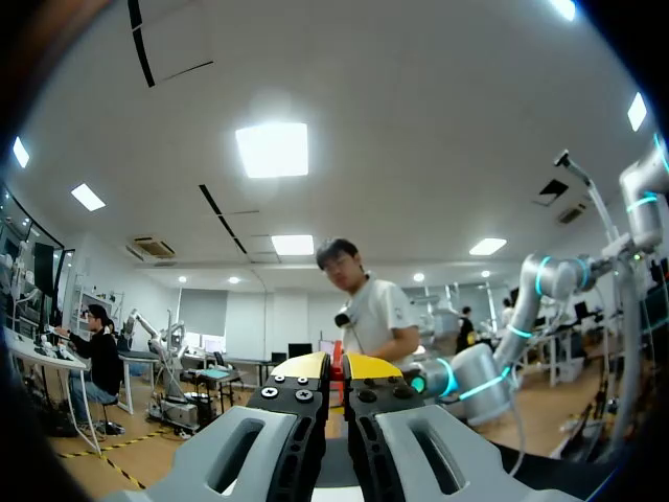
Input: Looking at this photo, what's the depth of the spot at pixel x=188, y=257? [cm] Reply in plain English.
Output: The range from the camera to the spot at pixel x=188, y=257 is 343.8 cm.
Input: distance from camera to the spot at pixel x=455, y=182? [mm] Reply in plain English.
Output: In camera coordinates, the spot at pixel x=455, y=182 has a depth of 2173 mm.
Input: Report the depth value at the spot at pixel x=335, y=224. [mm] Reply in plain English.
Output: Along the camera's viewing axis, the spot at pixel x=335, y=224 is 2902 mm out.
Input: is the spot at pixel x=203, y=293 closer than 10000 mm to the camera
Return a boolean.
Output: True
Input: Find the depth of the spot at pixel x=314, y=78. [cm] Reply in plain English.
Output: The distance from the camera to the spot at pixel x=314, y=78 is 113.1 cm.
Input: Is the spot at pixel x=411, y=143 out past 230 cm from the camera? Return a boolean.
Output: False
